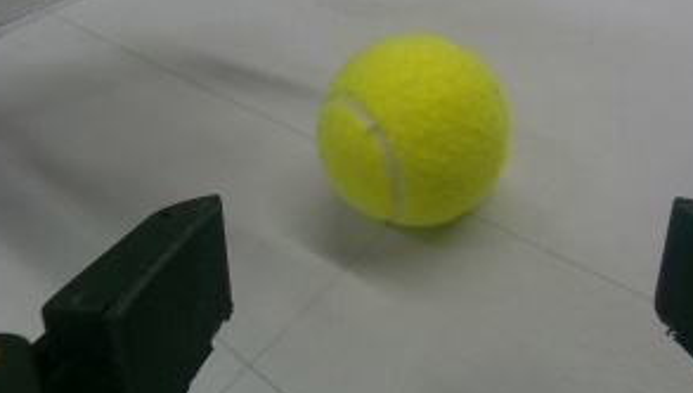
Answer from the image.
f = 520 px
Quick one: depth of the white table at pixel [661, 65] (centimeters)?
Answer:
about 24.1cm
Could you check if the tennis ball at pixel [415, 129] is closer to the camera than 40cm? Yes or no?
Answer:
yes
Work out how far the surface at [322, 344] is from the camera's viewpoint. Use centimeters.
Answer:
about 16.7cm
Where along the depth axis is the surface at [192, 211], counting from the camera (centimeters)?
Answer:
about 8.9cm
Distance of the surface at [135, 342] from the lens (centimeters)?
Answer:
about 6.8cm
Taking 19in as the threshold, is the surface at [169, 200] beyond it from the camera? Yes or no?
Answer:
no
